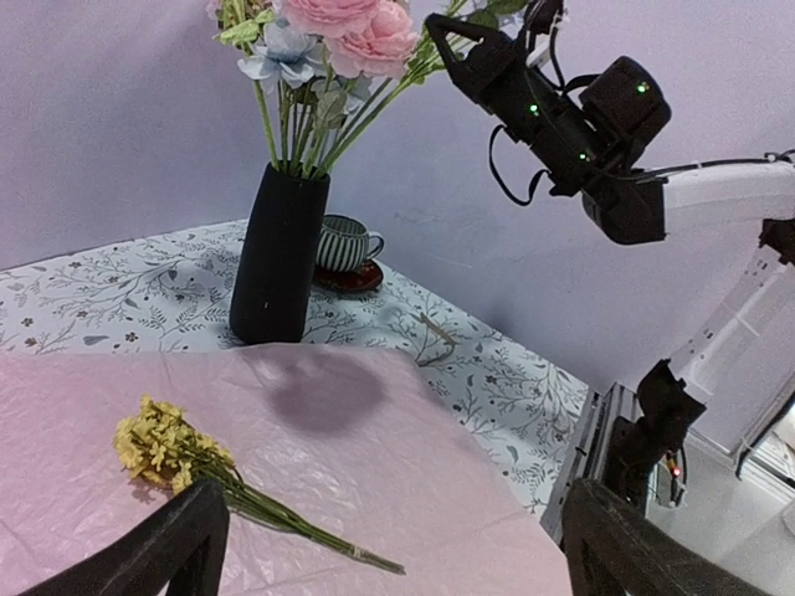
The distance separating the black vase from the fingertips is 0.372 meters.
